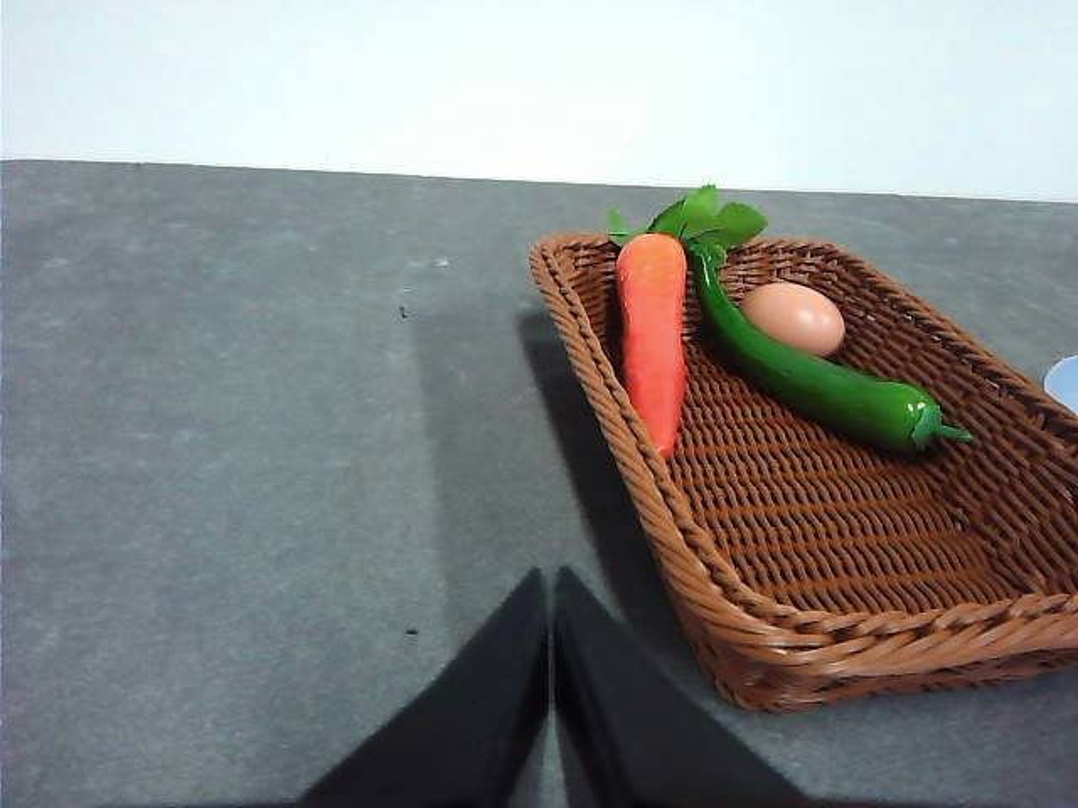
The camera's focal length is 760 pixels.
> I need to know which is nearer the camera, the wicker basket at pixel (x=792, y=522) or the green pepper at pixel (x=809, y=379).
The wicker basket.
> Distance of the red-orange carrot at pixel (x=654, y=335) from the lens?
36.9 centimetres.
> Checking: how far is the green pepper at pixel (x=809, y=379) from the egg at pixel (x=792, y=317)?
5.1 centimetres.
> What's the spatial distance between the red-orange carrot at pixel (x=654, y=335) and the wicker basket at pixel (x=792, y=522)?
10.8 centimetres.
> I'd like the distance from the camera to the egg at pixel (x=792, y=317).
41.5 centimetres.
